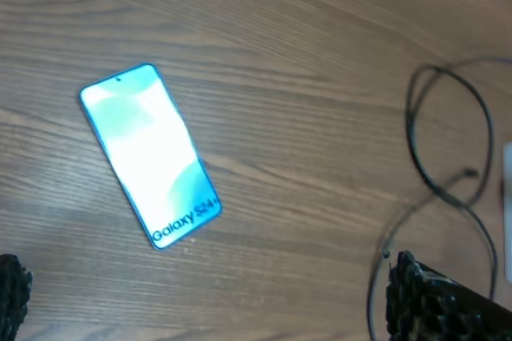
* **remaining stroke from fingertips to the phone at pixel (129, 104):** 25.2cm
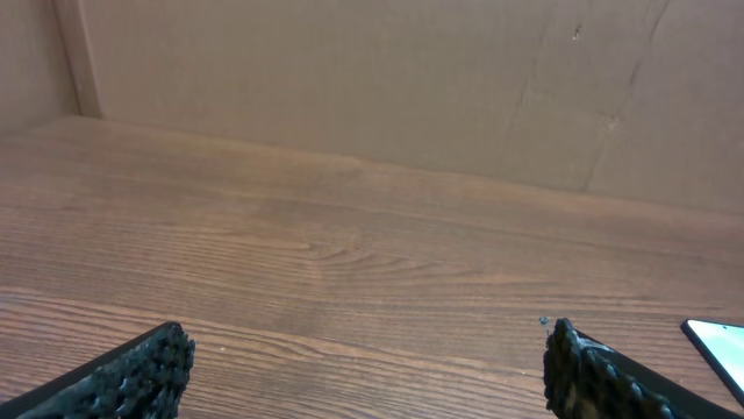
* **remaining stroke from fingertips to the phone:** 19.0cm
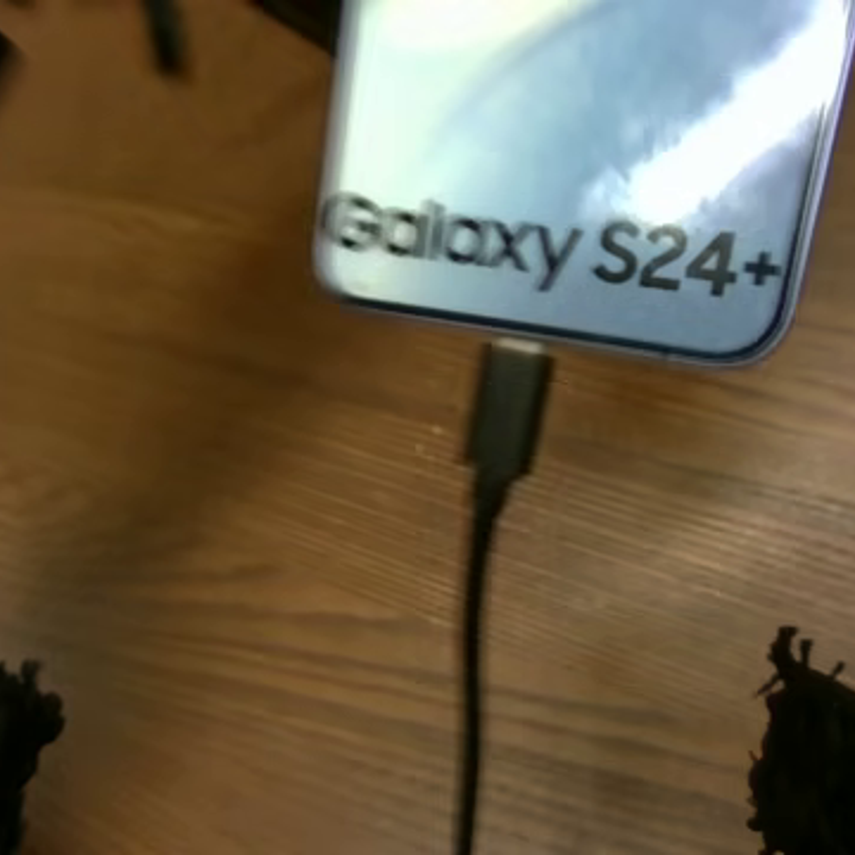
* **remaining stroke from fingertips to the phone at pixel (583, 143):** 4.6cm
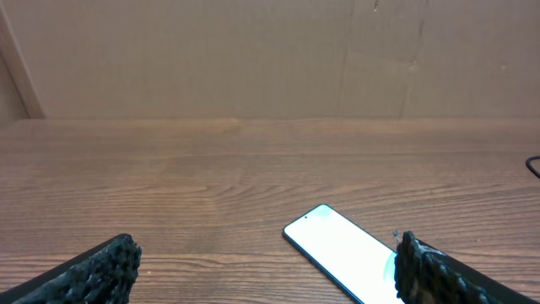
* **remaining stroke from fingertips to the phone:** 14.0cm
